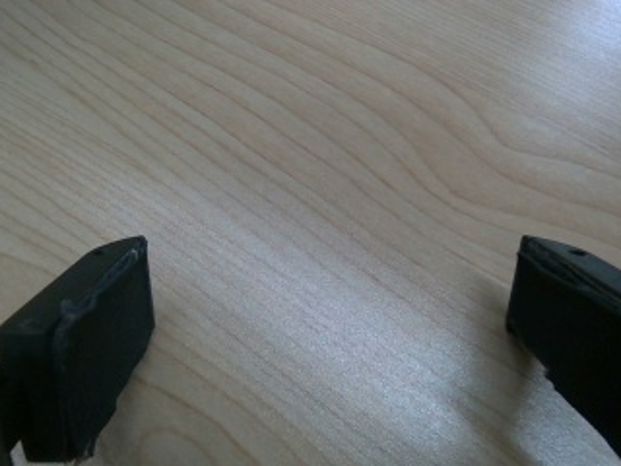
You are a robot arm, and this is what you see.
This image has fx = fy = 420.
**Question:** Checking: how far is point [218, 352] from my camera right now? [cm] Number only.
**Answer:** 9.7

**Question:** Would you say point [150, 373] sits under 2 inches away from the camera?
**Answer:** no

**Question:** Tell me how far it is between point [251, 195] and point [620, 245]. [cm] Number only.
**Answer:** 9.9

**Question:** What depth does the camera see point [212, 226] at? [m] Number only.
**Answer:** 0.112

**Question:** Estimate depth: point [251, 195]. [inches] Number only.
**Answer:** 4.6

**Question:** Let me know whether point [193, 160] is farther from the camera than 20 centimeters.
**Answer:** no

